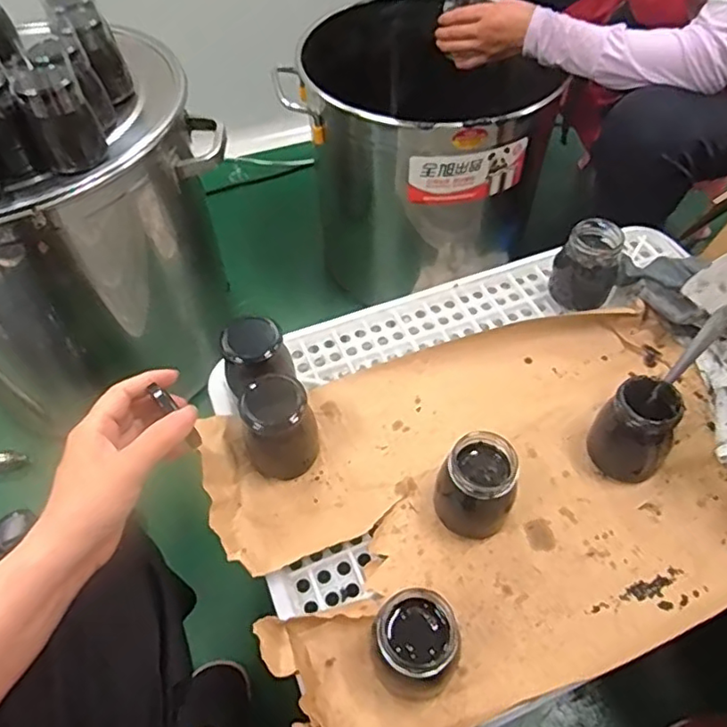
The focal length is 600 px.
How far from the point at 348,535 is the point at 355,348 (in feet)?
0.747

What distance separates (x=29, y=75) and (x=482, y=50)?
22.85 inches

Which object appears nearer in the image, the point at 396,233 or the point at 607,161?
the point at 607,161

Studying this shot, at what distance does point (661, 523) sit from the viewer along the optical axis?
53.4 centimetres

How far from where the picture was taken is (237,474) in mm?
566

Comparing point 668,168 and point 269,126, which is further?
point 269,126

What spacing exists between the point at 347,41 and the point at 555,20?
421 millimetres

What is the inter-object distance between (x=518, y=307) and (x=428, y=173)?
10.54 inches

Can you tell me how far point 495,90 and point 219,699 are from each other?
1.131m

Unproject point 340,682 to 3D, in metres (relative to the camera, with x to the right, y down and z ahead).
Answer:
(-0.018, 0.248, 0.467)

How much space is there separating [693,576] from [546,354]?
0.251 metres

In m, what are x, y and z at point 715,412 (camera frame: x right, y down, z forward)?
(0.345, 0.048, 0.589)

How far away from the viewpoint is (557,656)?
46.7 cm

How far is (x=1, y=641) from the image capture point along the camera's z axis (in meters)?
0.358

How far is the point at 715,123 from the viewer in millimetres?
788

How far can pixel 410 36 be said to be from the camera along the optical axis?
1097mm

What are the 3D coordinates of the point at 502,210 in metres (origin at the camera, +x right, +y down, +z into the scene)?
(0.240, -0.264, 1.039)

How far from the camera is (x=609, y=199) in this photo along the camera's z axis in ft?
2.964

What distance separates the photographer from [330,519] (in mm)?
532

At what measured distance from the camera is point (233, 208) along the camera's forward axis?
1341mm

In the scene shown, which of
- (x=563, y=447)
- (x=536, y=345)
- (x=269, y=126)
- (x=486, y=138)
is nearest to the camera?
(x=563, y=447)

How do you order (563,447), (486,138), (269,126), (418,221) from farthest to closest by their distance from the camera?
(269,126) → (418,221) → (486,138) → (563,447)

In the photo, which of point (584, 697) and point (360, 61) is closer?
point (584, 697)
